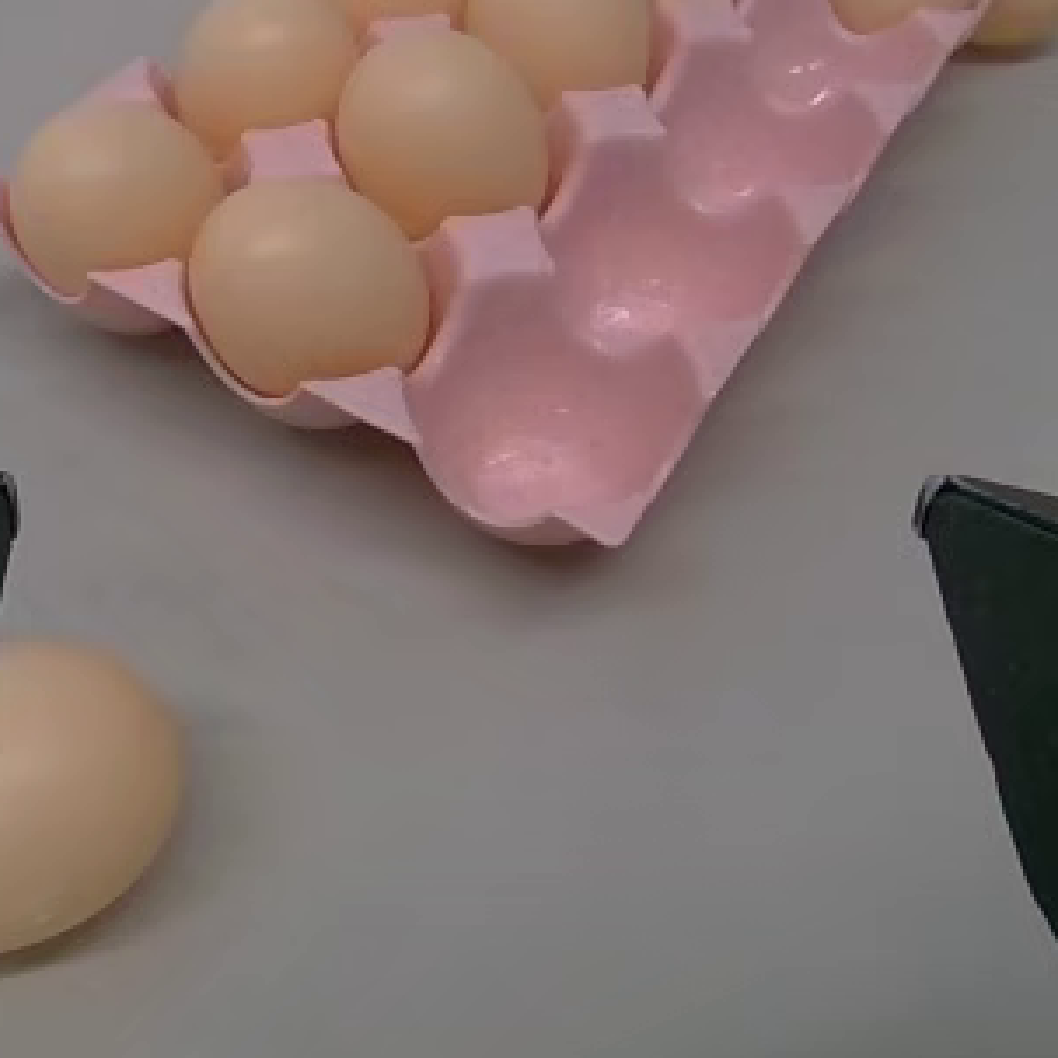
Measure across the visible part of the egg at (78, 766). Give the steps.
Actual size ≈ 3.7 cm
Edges: (44, 940), (101, 652)
Size in the image = √((101 − 44)² + (940 − 652)²) = 294 px
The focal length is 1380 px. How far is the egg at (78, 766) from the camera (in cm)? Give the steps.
Depth = focal length × actual size ÷ size in the image = 1380 × 3.7 ÷ 294 = 17.4 cm
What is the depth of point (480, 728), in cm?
20.9
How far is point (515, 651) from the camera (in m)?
0.220
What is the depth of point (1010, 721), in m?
0.091
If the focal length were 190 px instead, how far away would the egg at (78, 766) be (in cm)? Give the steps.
Depth = focal length × actual size ÷ size in the image = 190 × 3.7 ÷ 294 = 2.4 cm
